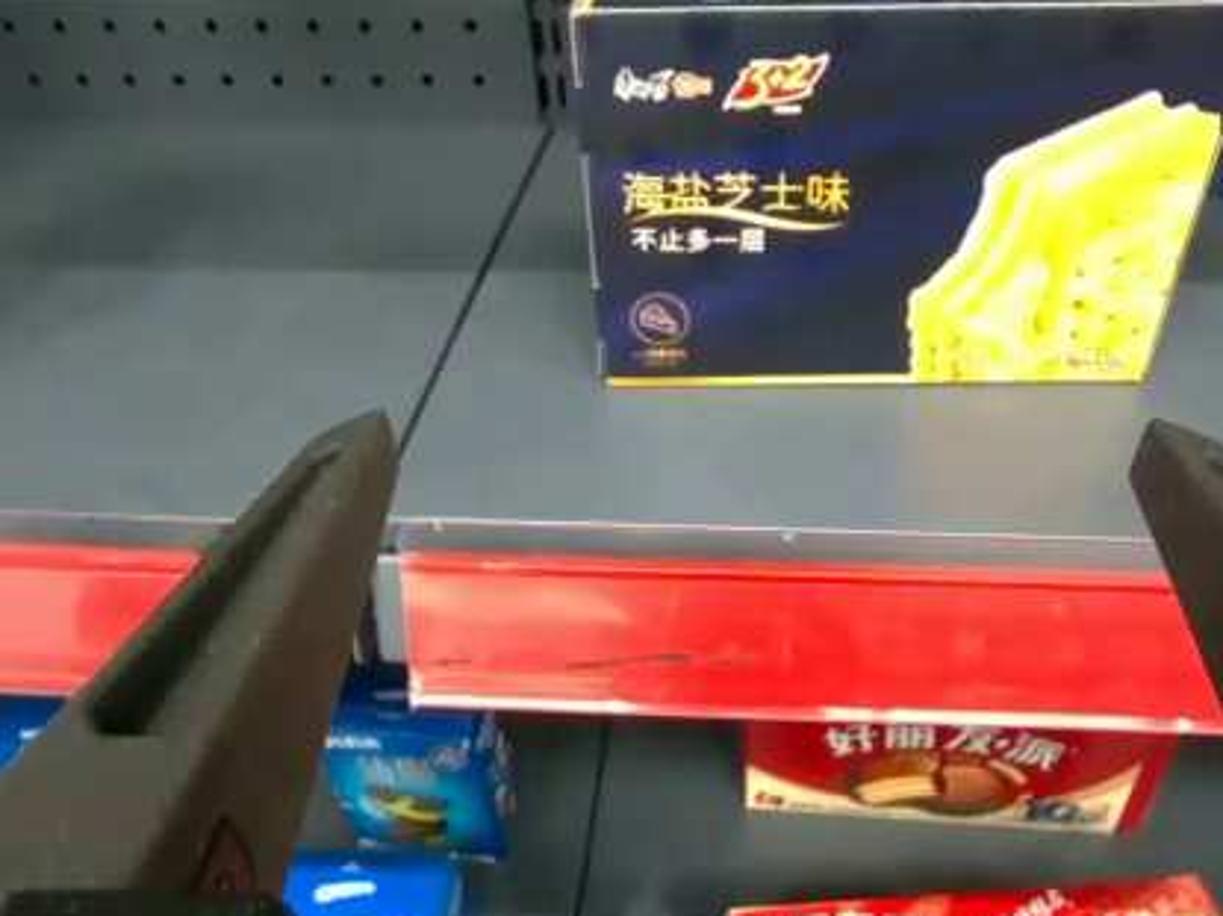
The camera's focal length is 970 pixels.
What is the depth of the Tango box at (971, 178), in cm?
26.7
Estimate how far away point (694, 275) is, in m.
0.279
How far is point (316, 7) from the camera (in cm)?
45.6
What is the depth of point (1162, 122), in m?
0.257
